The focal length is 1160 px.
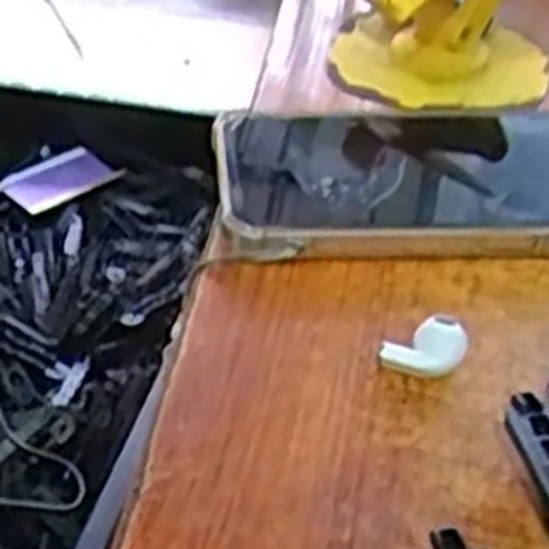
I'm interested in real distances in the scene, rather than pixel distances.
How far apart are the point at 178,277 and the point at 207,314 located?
0.57m

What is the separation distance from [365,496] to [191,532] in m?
0.05

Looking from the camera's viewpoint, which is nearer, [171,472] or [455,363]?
[171,472]

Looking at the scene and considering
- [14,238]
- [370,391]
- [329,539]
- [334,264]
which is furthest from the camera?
[14,238]

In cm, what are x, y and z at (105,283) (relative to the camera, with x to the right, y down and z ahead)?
(-13.3, 0.7, 91.2)

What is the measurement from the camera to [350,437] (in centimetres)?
31.9

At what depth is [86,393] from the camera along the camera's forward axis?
2.650 feet

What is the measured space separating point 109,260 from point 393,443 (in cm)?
64.9

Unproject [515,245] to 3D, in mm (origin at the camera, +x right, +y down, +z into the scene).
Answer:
(79, -9, 386)

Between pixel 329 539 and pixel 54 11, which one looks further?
pixel 54 11

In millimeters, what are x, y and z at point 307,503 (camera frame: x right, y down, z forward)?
(8, 59, 296)

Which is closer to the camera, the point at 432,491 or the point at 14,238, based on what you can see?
the point at 432,491

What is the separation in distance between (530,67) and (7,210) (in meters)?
0.59

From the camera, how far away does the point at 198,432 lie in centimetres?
31.3

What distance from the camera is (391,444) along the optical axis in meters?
0.32

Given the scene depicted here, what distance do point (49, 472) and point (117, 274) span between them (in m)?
0.22

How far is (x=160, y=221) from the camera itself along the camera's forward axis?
1.00 m

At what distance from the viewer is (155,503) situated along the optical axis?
0.29 m

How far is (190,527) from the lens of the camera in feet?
0.94

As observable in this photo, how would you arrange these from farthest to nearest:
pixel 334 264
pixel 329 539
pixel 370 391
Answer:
pixel 334 264
pixel 370 391
pixel 329 539

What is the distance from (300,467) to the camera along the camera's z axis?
30.7 cm

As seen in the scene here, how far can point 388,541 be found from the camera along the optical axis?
289mm

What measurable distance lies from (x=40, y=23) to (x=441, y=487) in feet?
5.60
